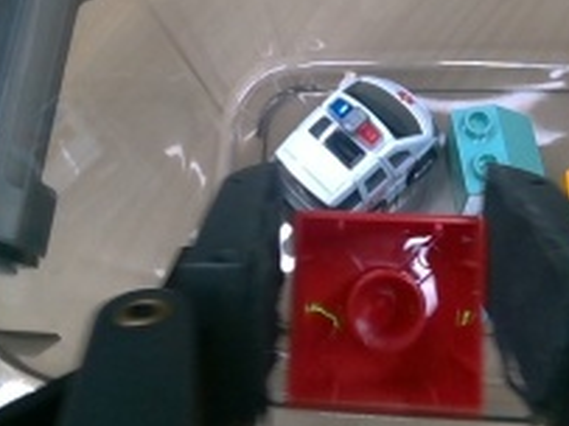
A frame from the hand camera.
<question>I'd like the distance from the camera to point <7, 270>.</question>
<answer>12.9 cm.</answer>
<question>Estimate, in the real 3D scene, the distance from point <385, 323> to the white toy police car at pixel <362, 144>.</question>
<answer>11.8 cm.</answer>
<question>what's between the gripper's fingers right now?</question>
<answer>a square red plastic block is between the gripper's fingers.</answer>
<question>Is it more than 20 cm from the camera to the red brick at pixel <382, 312>? True or false?</question>
<answer>False.</answer>
<question>Tell me the distance from the viewpoint to point <133, 163>.</question>
<answer>18.7 cm.</answer>
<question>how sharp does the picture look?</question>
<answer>it's a bit soft and blurry, especially around the dark gripper fingers.</answer>
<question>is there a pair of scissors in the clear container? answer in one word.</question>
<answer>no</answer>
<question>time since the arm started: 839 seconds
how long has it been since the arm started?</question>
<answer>it's been 839 seconds since the arm started.</answer>
